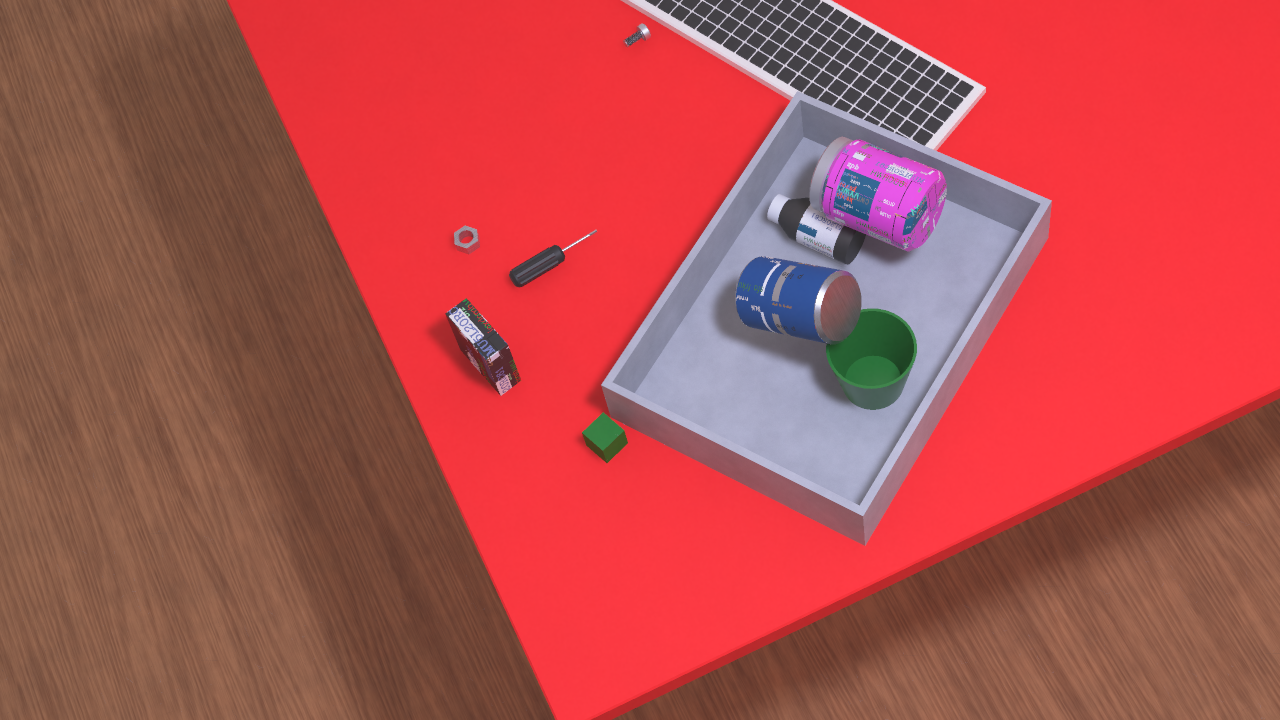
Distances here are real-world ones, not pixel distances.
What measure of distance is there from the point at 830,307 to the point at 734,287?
0.199 metres

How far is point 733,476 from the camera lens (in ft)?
7.061

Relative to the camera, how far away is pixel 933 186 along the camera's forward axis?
214.7 cm

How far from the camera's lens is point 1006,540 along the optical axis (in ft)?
9.452

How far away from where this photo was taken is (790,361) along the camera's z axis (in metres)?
2.211

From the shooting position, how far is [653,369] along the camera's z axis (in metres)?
2.226

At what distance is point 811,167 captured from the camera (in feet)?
7.601

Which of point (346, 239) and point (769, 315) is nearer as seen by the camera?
point (769, 315)

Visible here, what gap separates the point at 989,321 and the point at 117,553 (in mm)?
1438

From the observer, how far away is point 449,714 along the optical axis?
2862 mm

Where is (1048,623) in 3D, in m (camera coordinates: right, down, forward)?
(0.542, 0.350, 2.820)

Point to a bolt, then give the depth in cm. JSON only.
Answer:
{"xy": [638, 35], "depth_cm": 241.5}

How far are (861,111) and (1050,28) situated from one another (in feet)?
0.785

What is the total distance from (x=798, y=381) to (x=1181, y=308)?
40.1 cm

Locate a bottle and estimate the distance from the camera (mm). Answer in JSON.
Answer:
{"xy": [815, 229], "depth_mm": 2230}

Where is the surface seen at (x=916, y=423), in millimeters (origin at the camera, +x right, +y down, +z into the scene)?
(271, 62, 2081)

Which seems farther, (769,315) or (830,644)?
(830,644)

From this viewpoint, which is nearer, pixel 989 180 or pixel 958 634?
pixel 989 180

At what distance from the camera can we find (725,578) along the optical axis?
2.111 meters
